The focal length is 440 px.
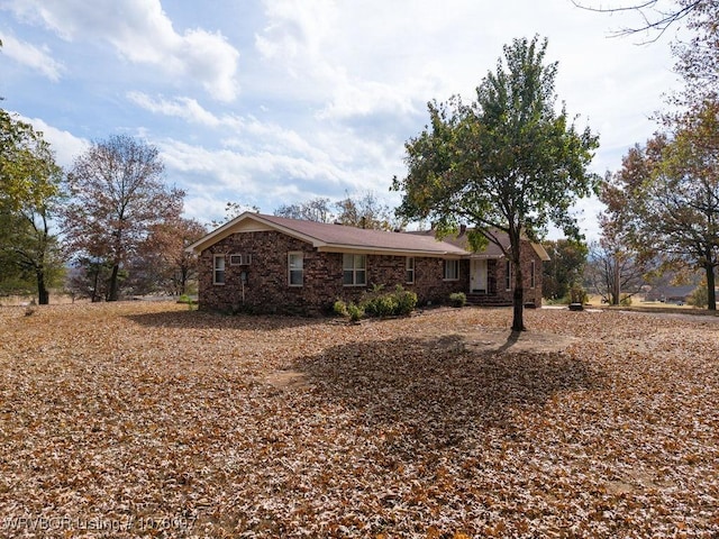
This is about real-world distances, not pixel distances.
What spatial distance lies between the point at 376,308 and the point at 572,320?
22.8 feet

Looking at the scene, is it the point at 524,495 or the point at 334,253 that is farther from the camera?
the point at 334,253

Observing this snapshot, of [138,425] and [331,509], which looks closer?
[331,509]

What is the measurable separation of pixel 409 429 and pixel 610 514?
7.00 ft

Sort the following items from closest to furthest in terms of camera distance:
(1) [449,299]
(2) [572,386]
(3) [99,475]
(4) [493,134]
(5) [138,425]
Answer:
(3) [99,475]
(5) [138,425]
(2) [572,386]
(4) [493,134]
(1) [449,299]

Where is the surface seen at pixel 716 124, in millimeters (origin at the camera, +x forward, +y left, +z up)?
(7816, -6342, 2587)

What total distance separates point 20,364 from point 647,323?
1689 cm

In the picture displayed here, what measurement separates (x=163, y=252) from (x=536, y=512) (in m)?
24.2

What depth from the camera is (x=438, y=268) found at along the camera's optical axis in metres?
20.4

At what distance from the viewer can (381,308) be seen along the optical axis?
15078mm

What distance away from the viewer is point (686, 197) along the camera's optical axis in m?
21.1

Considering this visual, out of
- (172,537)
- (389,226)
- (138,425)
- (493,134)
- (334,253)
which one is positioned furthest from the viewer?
(389,226)

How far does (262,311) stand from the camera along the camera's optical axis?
15992mm

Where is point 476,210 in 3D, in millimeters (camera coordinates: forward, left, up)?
(11852, -3165, 1590)

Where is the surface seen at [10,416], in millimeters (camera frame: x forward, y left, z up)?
(5148, 4085, -1717)

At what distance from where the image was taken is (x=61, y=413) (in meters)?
5.26

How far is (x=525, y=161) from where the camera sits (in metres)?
10.2

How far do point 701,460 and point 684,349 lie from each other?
6.79m

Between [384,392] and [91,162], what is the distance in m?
23.7

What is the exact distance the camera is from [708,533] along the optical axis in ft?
9.95

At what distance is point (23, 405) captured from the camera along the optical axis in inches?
216

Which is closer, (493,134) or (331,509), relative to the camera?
(331,509)

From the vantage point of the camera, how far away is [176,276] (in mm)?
32438
